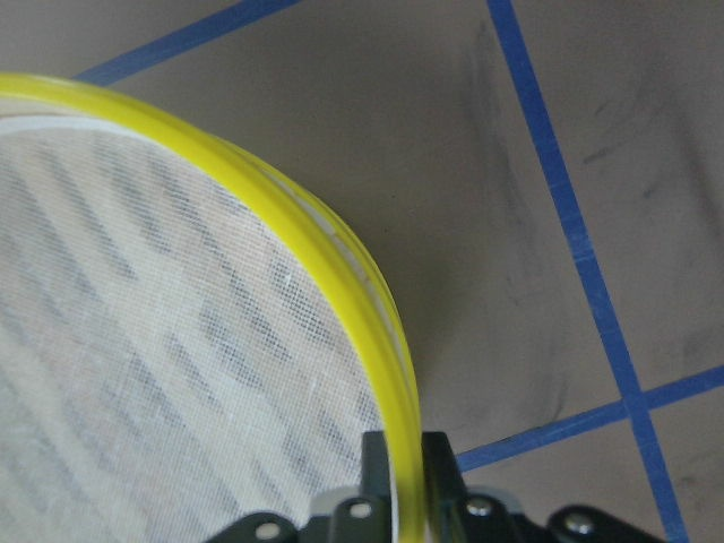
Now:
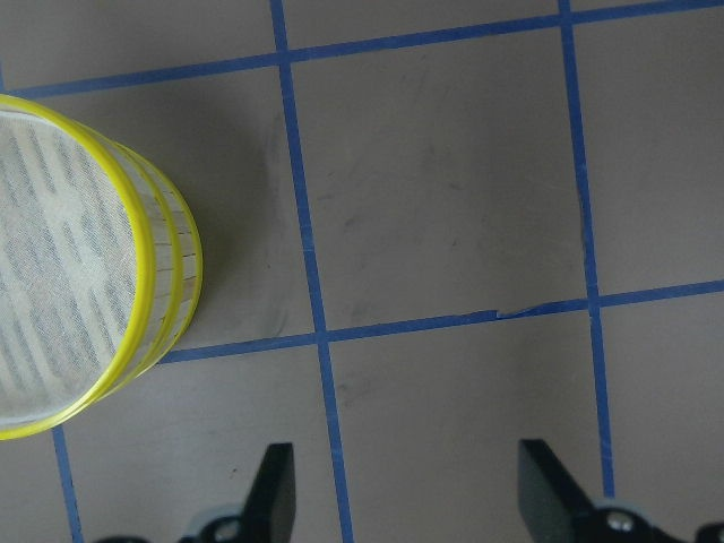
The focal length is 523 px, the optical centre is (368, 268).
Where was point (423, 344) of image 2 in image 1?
out of view
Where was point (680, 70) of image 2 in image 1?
out of view
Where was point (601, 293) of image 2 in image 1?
out of view
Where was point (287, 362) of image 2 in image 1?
[581, 460]
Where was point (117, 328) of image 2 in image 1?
hidden
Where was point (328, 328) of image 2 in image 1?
[644, 387]
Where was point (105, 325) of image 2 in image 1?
hidden
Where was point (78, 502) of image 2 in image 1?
out of view
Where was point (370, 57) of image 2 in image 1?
out of view
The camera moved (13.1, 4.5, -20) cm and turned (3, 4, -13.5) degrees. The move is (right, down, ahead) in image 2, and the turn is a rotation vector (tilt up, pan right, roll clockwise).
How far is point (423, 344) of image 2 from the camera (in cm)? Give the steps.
Same point in image 1: out of view, so can't triangulate
Depth ≈ 45.5 cm
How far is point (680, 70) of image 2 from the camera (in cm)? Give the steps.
Same point in image 1: out of view, so can't triangulate
Depth ≈ 43.5 cm
